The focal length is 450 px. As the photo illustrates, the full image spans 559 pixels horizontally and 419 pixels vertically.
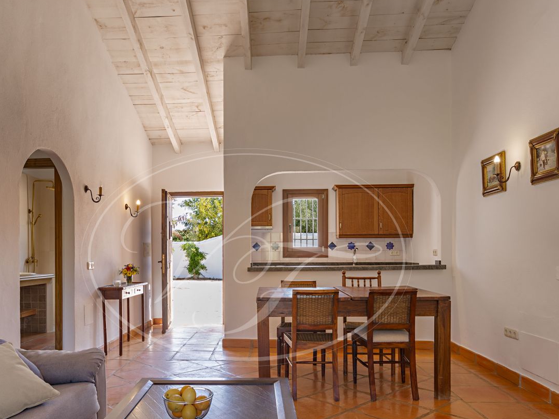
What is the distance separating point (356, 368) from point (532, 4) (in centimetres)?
338

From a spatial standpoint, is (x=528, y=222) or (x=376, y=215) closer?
(x=528, y=222)

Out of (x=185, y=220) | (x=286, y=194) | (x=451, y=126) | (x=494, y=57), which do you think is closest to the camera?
(x=494, y=57)

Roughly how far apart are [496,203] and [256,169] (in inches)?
102

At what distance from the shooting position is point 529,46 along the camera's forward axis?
13.2 ft

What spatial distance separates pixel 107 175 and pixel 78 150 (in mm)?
890

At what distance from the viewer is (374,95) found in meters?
5.70

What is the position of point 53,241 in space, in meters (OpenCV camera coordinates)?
(-3.55, 0.50, 6.79)

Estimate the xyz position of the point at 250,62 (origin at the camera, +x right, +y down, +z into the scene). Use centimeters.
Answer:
(-37, -172, 562)

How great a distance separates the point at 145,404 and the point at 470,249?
4016 mm

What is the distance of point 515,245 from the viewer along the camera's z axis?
4074mm

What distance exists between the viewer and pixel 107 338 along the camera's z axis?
5184 millimetres

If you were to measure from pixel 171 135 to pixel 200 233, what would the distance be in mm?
3788

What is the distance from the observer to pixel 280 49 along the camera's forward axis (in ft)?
18.5

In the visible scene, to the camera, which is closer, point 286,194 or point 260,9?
point 260,9

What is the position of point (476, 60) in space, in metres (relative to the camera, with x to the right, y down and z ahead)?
(1.99, -1.50, 5.03)

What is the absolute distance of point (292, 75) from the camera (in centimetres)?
571

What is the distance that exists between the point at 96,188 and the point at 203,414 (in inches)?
157

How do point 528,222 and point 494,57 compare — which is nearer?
point 528,222

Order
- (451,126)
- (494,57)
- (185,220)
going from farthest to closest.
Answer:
(185,220), (451,126), (494,57)

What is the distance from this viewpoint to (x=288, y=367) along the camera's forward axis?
162 inches

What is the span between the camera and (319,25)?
540cm

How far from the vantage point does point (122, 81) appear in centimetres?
617
